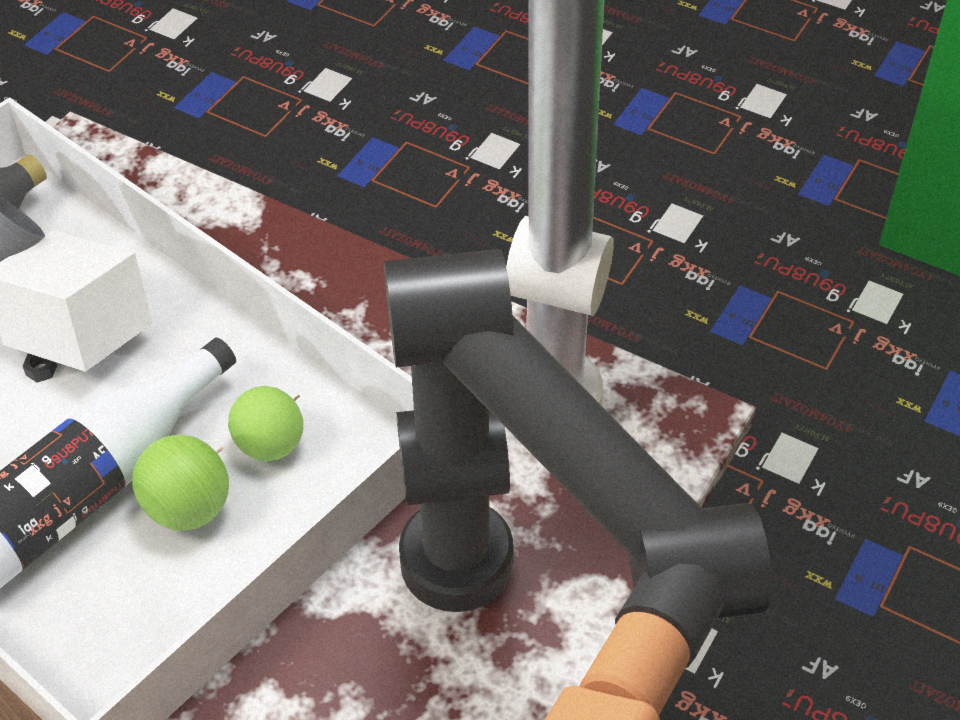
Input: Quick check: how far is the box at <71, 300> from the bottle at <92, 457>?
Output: About 0.5 feet apart.
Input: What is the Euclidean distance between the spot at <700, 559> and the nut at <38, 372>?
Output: About 2.3 feet.
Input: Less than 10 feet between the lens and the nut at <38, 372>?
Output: Yes
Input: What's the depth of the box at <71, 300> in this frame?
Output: That's 4.4 feet.
